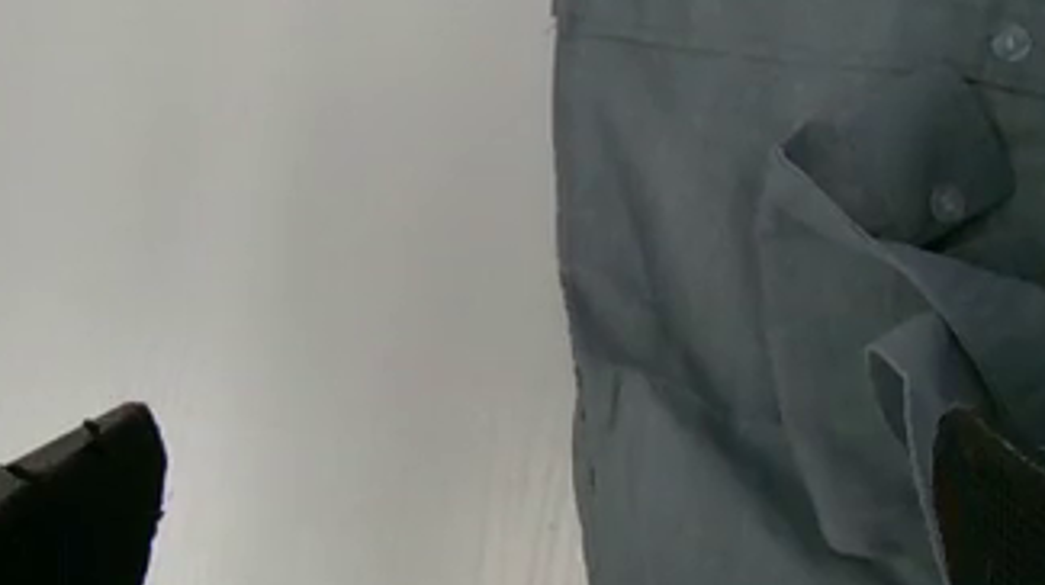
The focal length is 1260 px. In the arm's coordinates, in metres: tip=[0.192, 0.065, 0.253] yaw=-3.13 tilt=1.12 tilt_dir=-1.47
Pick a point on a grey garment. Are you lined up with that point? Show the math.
Grey garment: pixel (824, 184)
Going straight down, the gripper lands at: (691, 508)
Offset right in the picture: about 0.043 m
Offset up in the picture: about 0.092 m
Picture right, in the arm's axes = (cos(yaw), sin(yaw)) = (cos(-3.13), sin(-3.13)) = (-1.000, -0.012)
Picture up, in the arm's axes = (-sin(yaw), cos(yaw)) = (0.012, -1.000)
Move = offset right * picture right + offset up * picture up = 0.043 * (-1.000, -0.012) + 0.092 * (0.012, -1.000) = (-0.042, -0.093) m
New position = tip + move = (0.192, 0.065) + (-0.042, -0.093) = (0.150, -0.028) m
Length of the move = sqrt((-0.042)^2 + (-0.093)^2) = 0.102 m
Lined up (within 0.02 m)? 0.102 >= 0.02, so no
